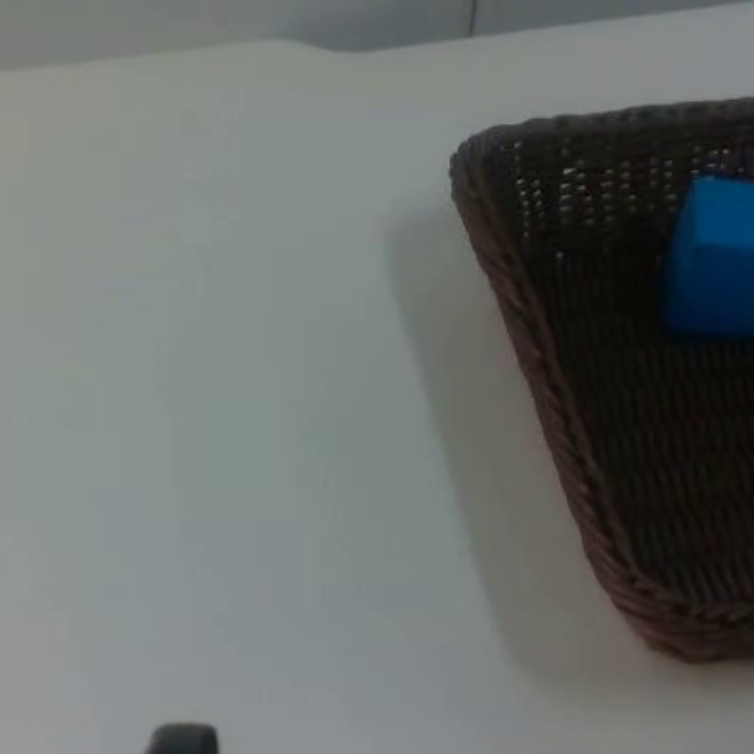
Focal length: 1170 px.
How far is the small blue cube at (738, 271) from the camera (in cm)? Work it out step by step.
True span ~ 6.8 cm
Edges: (731, 335), (750, 181)
Span in pixels = sqrt((750 - 731)**2 + (335 - 181)**2) = 155 px
Depth = focal length * true span / span in pixels = 1170 * 6.8 / 155 = 51.3 cm
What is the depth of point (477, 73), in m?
0.719
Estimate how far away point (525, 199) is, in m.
0.575
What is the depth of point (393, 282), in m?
0.595
